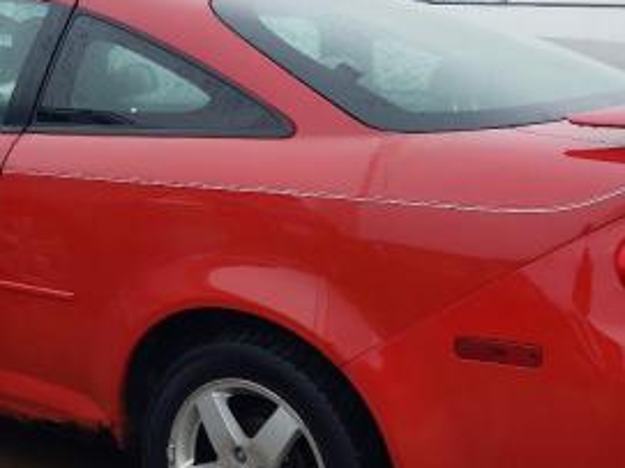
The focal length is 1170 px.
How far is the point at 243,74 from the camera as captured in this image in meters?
2.75

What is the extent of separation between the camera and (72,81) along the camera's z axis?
3.04 m

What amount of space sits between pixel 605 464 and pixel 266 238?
0.84 meters

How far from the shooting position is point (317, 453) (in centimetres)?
255

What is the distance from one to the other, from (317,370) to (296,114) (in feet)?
1.88

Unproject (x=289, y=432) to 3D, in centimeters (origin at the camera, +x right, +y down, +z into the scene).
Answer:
(-5, 44, 260)

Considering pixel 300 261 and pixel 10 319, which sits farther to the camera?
pixel 10 319

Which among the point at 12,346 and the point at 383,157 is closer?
the point at 383,157

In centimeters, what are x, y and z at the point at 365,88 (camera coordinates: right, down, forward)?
(12, -33, 272)

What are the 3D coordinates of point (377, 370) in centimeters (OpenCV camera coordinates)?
(13, 28, 241)

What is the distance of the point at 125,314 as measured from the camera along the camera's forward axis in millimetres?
2778

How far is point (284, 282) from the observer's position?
2.52 m

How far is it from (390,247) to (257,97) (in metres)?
0.54

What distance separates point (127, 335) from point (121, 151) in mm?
449

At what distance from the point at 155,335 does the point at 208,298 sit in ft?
0.83

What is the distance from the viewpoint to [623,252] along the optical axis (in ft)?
7.35

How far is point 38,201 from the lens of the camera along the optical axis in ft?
9.55

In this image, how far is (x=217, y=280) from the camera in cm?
261

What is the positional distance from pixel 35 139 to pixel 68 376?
62 centimetres

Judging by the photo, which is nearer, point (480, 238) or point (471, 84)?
point (480, 238)

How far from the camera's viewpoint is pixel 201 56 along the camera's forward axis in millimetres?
2816
